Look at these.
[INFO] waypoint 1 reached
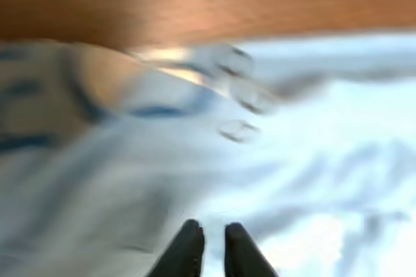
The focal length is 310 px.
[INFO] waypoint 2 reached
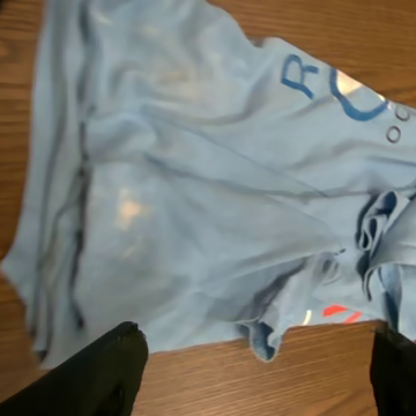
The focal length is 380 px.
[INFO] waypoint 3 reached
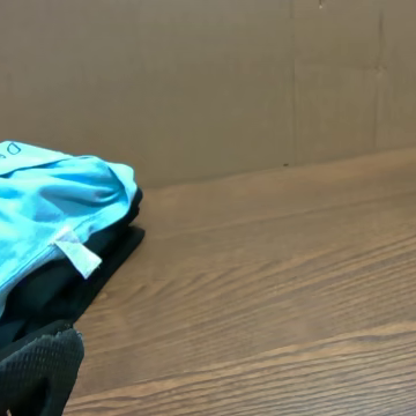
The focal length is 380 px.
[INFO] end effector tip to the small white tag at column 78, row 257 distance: 12.0 inches
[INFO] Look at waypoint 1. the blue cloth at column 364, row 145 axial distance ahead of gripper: 3.4 inches
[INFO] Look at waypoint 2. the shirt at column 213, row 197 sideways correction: 1.3 inches left
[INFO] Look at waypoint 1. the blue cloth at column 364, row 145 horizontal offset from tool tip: 3.5 inches right
